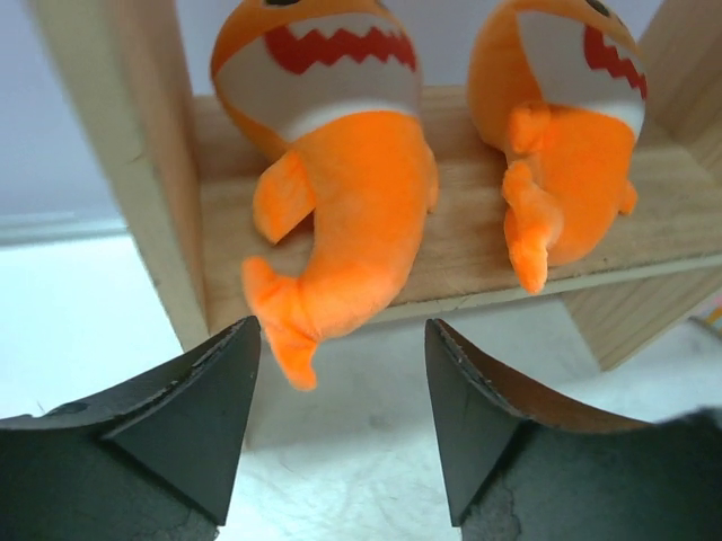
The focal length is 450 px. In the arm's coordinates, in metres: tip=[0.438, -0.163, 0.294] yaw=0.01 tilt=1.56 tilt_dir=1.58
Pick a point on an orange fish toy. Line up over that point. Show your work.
Orange fish toy: pixel (557, 85)
Spot straight below the gripper: (319, 503)
Offset right in the image ≈ 0.116 m
Offset up in the image ≈ 0.164 m
Image right, in the arm's axes = (cos(yaw), sin(yaw)) = (cos(0.01), sin(0.01)) = (1.000, 0.010)
Image up, in the arm's axes = (-sin(yaw), cos(yaw)) = (-0.010, 1.000)
Move = offset right · image right + offset up · image up = 0.116 · (1.000, 0.010) + 0.164 · (-0.010, 1.000) = (0.114, 0.165) m
Goal = tip + move = (0.438, -0.163) + (0.114, 0.165) = (0.552, 0.002) m
Distance to move = √(0.114² + 0.165²) = 0.201 m
Lined up already (within 0.02 m)? 0.201 ≥ 0.02, so no
